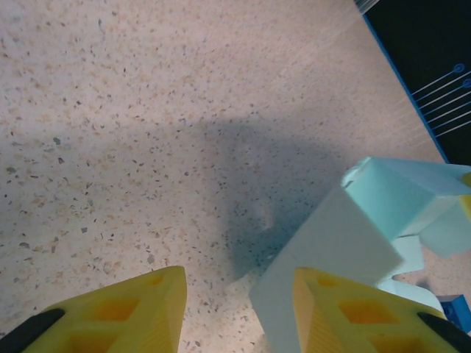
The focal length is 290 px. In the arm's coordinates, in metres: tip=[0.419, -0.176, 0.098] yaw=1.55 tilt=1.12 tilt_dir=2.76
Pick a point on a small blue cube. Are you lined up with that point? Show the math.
Small blue cube: pixel (455, 307)
Spot straight below the gripper: (146, 304)
Error right in the picture ≈ 0.318 m
Error up in the picture ≈ 0.018 m
Picture right, in the arm's axes = (cos(yaw), sin(yaw)) = (cos(1.55), sin(1.55)) = (0.021, 1.000)
Picture up, in the arm's axes = (-sin(yaw), cos(yaw)) = (-1.000, 0.021)
Move = error right * picture right + error up * picture up = 0.318 * (0.021, 1.000) + 0.018 * (-1.000, 0.021) = (-0.011, 0.318) m
Target = tip + move = (0.419, -0.176) + (-0.011, 0.318) = (0.408, 0.142) m
Length of the move = sqrt((-0.011)^2 + 0.318^2) = 0.318 m
Lined up (within 0.02 m)? 0.318 >= 0.02, so no
